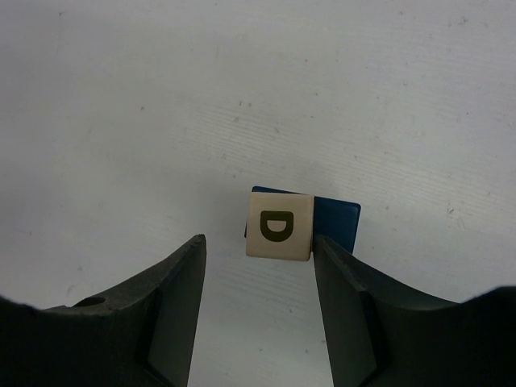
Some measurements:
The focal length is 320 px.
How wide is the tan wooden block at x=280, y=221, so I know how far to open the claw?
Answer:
0.028 m.
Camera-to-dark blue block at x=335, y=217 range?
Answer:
0.165 m.
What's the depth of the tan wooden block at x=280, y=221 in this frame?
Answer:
0.141 m.
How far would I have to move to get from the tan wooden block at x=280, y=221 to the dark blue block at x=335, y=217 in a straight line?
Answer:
0.038 m.
